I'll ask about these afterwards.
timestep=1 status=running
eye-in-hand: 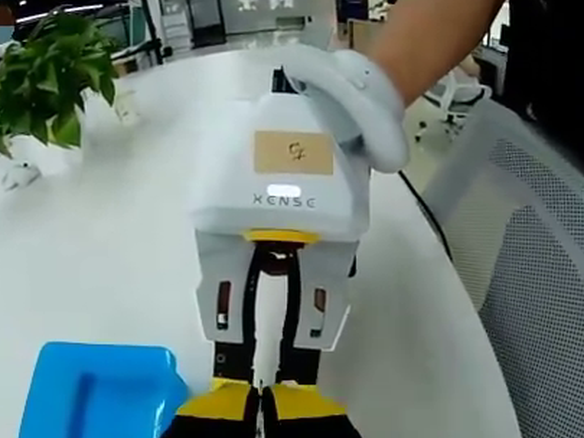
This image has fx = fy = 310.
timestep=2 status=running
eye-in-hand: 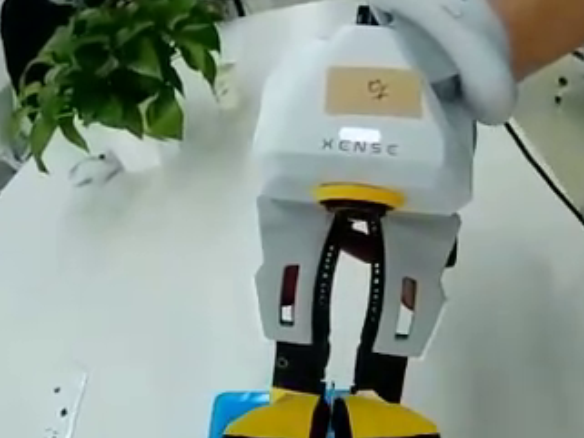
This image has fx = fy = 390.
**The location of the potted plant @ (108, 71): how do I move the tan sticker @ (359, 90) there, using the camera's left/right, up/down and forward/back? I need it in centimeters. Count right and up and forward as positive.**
-30.8, +17.2, +33.5

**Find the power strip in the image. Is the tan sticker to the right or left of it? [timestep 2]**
right

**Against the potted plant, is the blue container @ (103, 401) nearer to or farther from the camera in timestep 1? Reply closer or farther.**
closer

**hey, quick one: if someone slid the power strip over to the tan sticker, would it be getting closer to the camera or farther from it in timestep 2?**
closer

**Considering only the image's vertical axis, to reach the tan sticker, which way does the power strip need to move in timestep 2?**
up

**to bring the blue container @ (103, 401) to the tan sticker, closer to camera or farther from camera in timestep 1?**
closer

